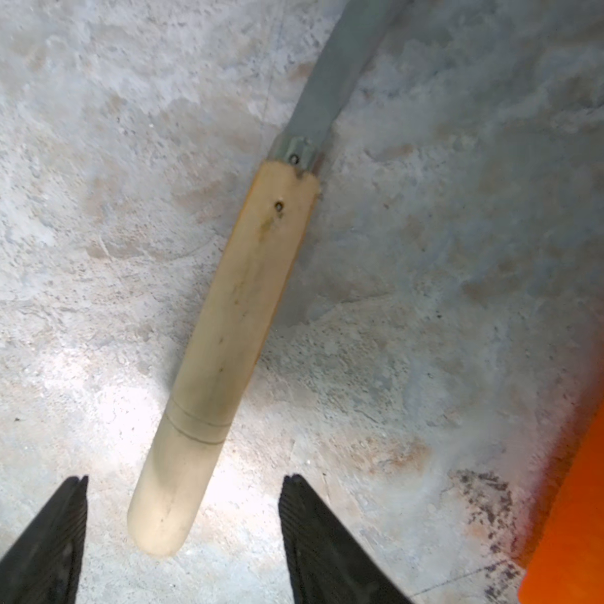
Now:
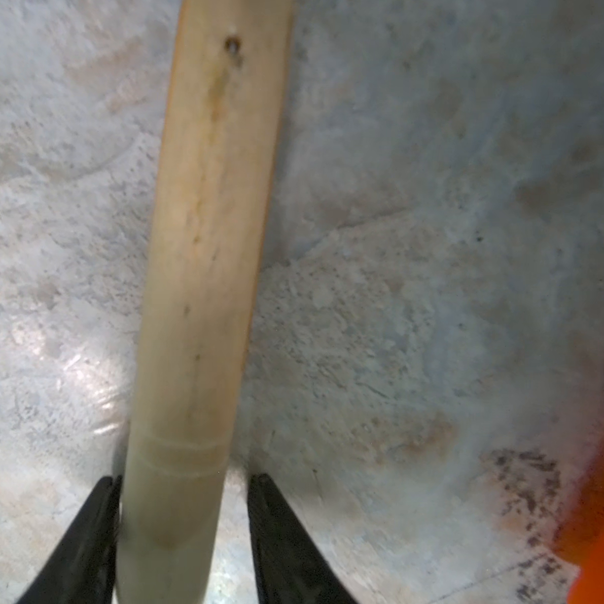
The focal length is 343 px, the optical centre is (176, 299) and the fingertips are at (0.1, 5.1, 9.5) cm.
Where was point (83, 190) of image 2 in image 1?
[176, 267]
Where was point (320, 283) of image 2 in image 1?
[329, 337]
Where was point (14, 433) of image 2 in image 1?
[109, 426]
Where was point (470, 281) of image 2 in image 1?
[434, 344]
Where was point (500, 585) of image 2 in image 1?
[471, 585]
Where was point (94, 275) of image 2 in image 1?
[177, 321]
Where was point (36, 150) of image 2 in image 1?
[149, 241]
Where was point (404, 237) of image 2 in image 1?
[387, 311]
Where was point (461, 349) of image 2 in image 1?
[430, 391]
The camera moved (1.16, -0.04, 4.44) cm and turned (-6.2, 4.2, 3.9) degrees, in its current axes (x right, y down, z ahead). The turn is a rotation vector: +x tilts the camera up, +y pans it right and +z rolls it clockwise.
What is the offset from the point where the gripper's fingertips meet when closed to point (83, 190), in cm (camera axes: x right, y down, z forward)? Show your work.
In image 1: (176, 267)
Lens distortion: small
Corrected for the turn = (176, 267) rotated by (6.2, -4.2, -3.9) degrees = (147, 230)
Parallax in x = 147 - 83 = 64 px
Pixels from centre = 147 - 176 = -29 px
Depth = (focal length · move right - pixels from centre · move ahead) / parallax = (343 · 1.16 - (-29) · 4.44) / 64 = (397.88 - (-128.76)) / 64 = 526.64 / 64 = 8.2 cm
Right of the camera = (x - centre x) · depth / focal length = (83 - 176) · 8.2 / 343 = -2.2 cm
Down from the camera = (y - centre y) · depth / focal length = (190 - 299) · 8.2 / 343 = -2.6 cm
Offset = (right, down, depth) - fingertips = (-2.2, -2.6, 8.2) - (0.1, 5.1, 9.5) = (-2.3, -7.7, -1.3) cm
Between the fingers? no
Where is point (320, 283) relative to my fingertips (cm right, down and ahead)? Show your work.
In image 1: (329, 337)
Lens distortion: small
Corrected for the turn = (329, 337) rotated by (6.2, -4.2, -3.9) degrees = (300, 290)
Parallax in x = 300 - 320 = -20 px
Pixels from centre = 300 - 176 = 124 px
Depth = (focal length · move right - pixels from centre · move ahead) / parallax = (343 · 1.16 - 124 · 4.44) / (-20) = (397.88 - 550.56) / (-20) = -152.68 / (-20) = 7.6 cm
Right of the camera = (x - centre x) · depth / focal length = (320 - 176) · 7.6 / 343 = 3.2 cm
Down from the camera = (y - centre y) · depth / focal length = (283 - 299) · 7.6 / 343 = -0.4 cm
Offset = (right, down, depth) - fingertips = (3.2, -0.4, 7.6) - (0.1, 5.1, 9.5) = (3.1, -5.5, -1.9) cm
Between the fingers? no
